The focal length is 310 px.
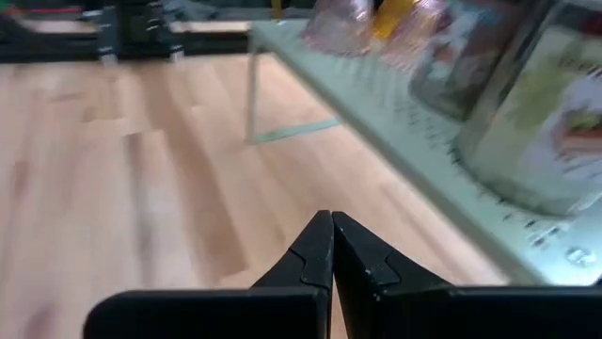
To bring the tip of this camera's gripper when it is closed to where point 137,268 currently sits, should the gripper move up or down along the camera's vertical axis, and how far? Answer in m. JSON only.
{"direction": "down", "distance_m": 0.064}

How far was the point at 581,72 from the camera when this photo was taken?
0.114 meters

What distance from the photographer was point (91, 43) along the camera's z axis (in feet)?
1.665

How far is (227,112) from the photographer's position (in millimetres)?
449

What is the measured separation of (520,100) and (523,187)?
0.137 feet

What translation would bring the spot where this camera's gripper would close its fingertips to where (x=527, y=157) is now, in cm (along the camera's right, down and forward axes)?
(9.0, -2.4, 2.9)

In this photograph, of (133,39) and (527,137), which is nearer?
(527,137)

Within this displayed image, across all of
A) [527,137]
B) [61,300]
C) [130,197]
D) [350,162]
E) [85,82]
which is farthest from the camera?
[85,82]

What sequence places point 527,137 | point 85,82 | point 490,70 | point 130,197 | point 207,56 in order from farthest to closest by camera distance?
point 207,56 > point 85,82 > point 130,197 > point 490,70 > point 527,137

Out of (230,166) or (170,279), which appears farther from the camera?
(230,166)

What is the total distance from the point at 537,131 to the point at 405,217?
0.227 metres

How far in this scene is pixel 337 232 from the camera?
0.087m

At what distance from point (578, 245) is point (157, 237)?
0.985 ft

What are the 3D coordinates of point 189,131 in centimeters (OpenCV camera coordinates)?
(-15.7, -5.2, 40.4)

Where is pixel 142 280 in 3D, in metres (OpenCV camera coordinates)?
(-0.136, 0.090, 0.250)

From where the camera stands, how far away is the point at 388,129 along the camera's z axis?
0.625 ft

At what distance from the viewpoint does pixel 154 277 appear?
25.3 centimetres

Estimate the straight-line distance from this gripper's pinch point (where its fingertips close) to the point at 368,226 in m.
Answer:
0.230

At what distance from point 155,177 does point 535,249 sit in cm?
33.7

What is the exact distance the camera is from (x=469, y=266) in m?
0.309

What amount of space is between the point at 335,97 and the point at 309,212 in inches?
6.00

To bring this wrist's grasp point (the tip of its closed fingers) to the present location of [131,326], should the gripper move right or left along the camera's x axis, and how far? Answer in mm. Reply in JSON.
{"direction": "left", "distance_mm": 31}

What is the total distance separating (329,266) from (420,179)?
0.373ft

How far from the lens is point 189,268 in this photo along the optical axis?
0.864ft

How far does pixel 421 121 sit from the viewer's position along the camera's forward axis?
0.670 ft

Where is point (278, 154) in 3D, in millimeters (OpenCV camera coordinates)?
(-37, -20, 395)

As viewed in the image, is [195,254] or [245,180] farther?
[245,180]
